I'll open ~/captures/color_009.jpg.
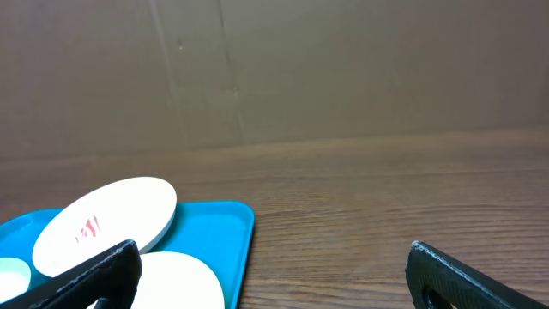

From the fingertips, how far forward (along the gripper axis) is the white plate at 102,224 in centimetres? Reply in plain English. Measured along the approach axis, the fingertips are short of the white plate at 102,224 by 26 centimetres.
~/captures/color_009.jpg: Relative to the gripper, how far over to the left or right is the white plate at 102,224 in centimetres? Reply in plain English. The side offset from the fingertips to the white plate at 102,224 works out to 26 centimetres to the left.
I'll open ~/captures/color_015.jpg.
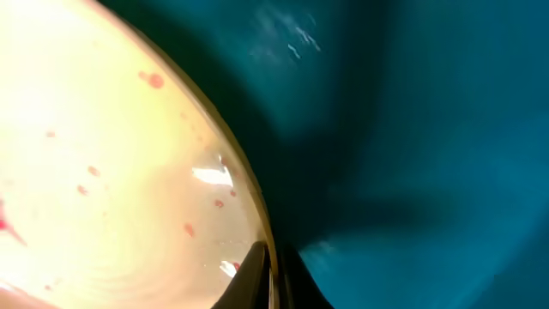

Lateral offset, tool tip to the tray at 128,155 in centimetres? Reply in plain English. Centering the tool tip on the tray at 128,155 calls for a sideways translation of 4 centimetres to the left.
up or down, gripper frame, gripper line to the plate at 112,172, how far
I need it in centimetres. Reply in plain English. The end-effector-frame vertical offset from the gripper line to the plate at 112,172 comes out to 3 centimetres up.
